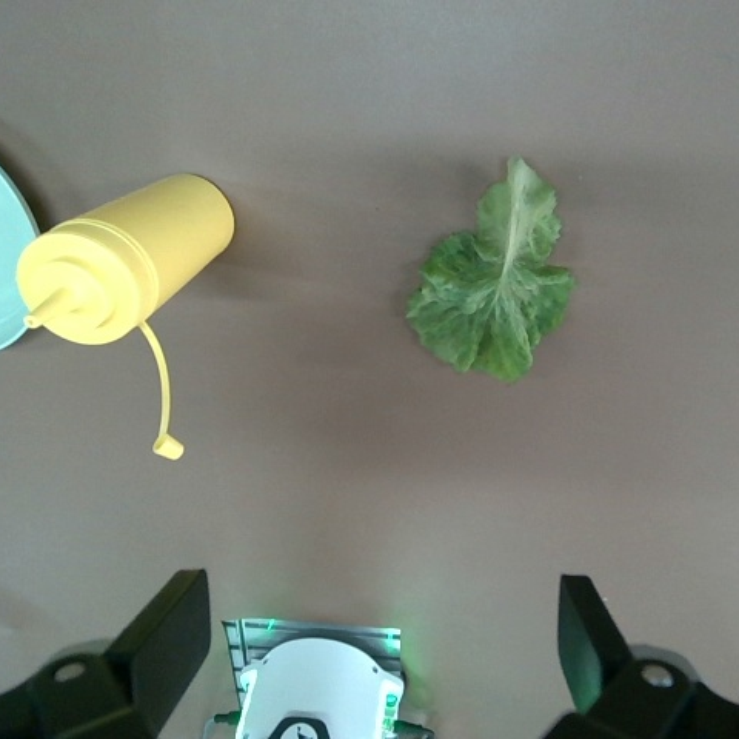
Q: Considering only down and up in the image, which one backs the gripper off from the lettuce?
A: Down
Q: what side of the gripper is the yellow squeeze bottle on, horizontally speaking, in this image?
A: Left
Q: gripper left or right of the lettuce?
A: Left
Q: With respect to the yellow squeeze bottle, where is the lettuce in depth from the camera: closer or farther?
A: Farther
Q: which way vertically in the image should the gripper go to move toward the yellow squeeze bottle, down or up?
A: Up
